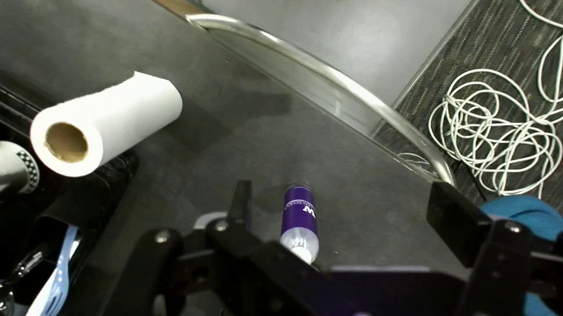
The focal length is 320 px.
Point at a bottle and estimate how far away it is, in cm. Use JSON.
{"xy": [300, 215], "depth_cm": 41.5}
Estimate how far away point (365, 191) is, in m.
0.512
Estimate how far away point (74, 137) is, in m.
0.306
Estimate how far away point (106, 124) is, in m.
0.294
